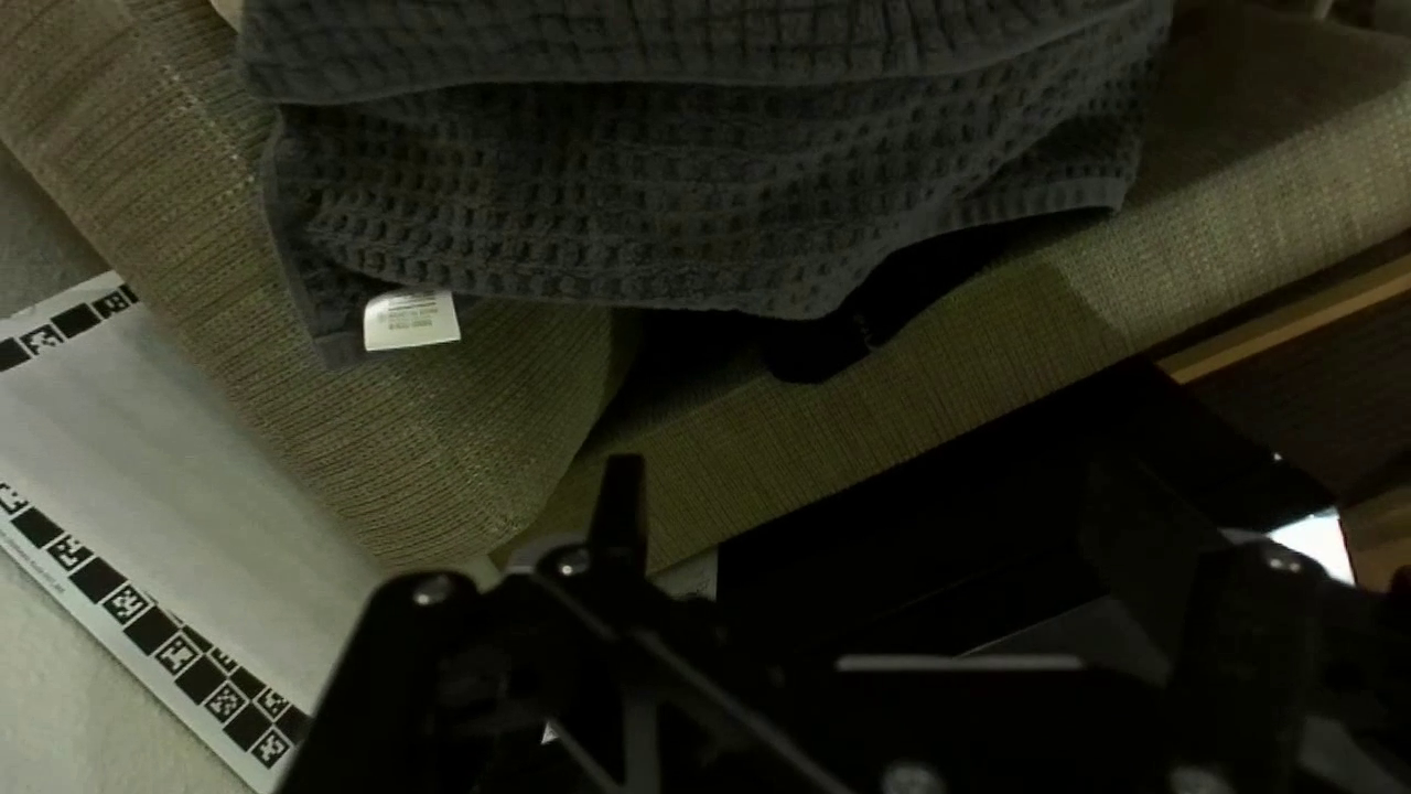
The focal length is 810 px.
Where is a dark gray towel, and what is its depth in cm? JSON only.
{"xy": [661, 210], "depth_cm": 33.4}
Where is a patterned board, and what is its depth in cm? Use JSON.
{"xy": [167, 463], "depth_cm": 43.2}
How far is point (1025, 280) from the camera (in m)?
0.519
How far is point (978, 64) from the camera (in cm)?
30.4
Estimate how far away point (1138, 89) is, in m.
0.475
